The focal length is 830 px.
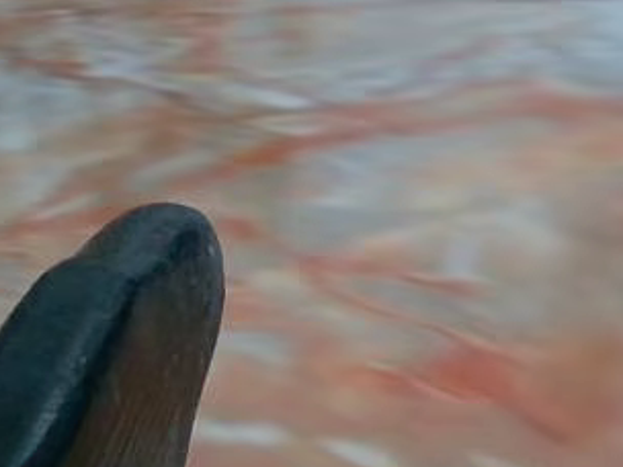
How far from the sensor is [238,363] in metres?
0.249

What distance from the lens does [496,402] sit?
0.219 metres

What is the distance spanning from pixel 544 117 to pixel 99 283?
1.148ft

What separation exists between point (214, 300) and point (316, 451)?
4.77 inches

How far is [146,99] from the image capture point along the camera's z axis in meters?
0.485

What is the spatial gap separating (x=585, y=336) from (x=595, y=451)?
0.158 feet

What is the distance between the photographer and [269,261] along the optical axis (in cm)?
30.1

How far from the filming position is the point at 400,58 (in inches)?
19.89

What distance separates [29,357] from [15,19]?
0.738 metres

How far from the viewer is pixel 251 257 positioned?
1.002 feet

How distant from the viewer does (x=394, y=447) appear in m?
0.209

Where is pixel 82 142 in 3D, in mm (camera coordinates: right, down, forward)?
(-116, -46, 437)

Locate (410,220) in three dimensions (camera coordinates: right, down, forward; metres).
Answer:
(0.038, -0.005, 0.317)

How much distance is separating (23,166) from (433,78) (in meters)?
0.219

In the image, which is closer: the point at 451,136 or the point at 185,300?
the point at 185,300

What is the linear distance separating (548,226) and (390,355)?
3.67 inches

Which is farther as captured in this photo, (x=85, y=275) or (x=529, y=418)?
(x=529, y=418)

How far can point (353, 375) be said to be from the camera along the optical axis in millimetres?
237

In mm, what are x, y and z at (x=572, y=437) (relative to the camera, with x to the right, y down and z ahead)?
(66, 52, 203)

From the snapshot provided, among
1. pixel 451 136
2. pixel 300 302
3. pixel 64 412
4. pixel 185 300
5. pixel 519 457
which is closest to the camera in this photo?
pixel 64 412

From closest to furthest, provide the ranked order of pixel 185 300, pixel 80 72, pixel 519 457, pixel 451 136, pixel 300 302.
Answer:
pixel 185 300 < pixel 519 457 < pixel 300 302 < pixel 451 136 < pixel 80 72

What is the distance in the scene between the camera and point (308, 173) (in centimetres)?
36.9

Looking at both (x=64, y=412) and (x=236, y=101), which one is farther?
(x=236, y=101)
